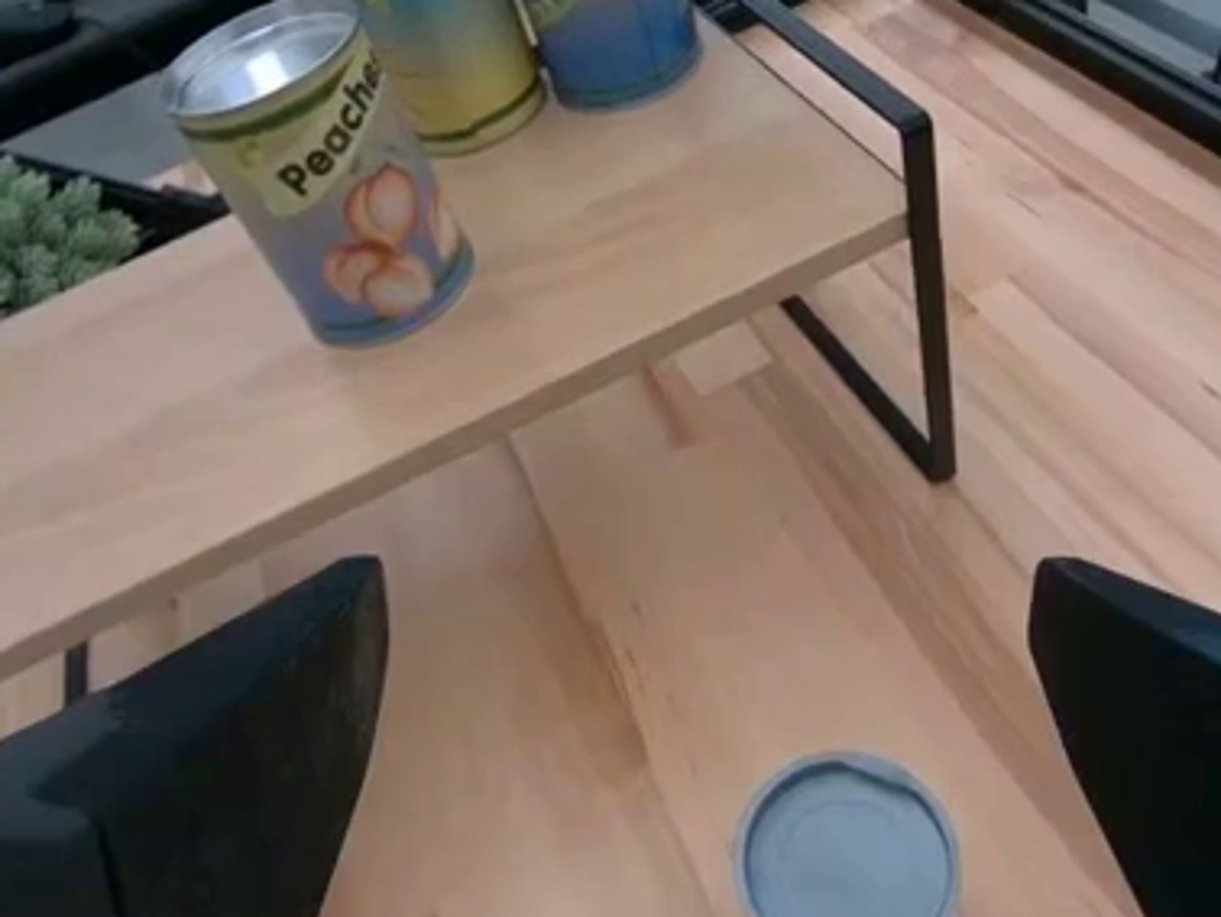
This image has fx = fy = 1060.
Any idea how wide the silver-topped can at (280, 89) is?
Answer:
61 millimeters
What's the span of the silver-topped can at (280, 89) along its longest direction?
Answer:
115 millimeters
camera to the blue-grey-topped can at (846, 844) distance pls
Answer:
308 millimeters
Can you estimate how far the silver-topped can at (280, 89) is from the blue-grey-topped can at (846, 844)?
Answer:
276 millimeters
